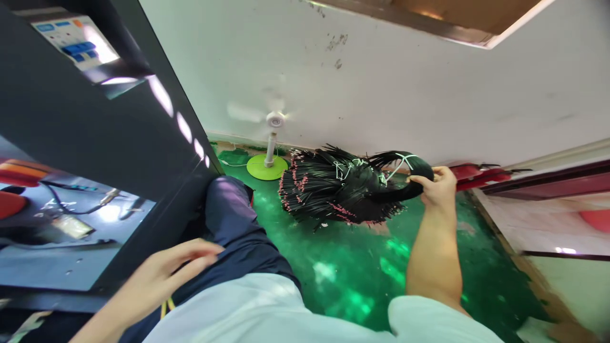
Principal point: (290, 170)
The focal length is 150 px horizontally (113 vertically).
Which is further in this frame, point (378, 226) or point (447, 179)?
point (378, 226)

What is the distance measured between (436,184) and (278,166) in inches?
36.76

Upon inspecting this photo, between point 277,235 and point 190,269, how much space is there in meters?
0.813

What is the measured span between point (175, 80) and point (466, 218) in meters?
2.300

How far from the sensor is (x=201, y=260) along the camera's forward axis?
183 millimetres

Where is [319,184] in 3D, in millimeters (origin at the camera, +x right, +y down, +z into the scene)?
(137, 86, 711)

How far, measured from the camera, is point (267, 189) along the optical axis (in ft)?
3.601

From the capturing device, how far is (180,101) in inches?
11.94

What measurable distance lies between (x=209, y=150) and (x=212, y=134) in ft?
2.232

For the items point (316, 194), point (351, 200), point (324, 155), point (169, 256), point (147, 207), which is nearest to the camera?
point (169, 256)

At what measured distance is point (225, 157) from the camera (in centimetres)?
119.4

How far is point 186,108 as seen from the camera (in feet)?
1.070

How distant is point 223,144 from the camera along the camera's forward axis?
1.195m

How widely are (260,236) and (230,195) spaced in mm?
192

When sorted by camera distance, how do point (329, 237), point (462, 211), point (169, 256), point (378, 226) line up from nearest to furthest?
point (169, 256)
point (329, 237)
point (378, 226)
point (462, 211)

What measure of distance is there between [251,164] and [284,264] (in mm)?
905

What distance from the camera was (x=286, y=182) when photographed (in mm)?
747

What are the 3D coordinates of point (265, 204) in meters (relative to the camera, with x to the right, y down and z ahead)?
(-0.166, 0.298, 1.015)

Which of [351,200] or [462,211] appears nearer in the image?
[351,200]

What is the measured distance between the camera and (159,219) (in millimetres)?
352

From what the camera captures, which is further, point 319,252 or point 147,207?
point 319,252

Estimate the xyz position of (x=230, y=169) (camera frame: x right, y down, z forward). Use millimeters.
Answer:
(-454, -13, 1146)

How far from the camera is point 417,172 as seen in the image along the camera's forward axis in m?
0.354
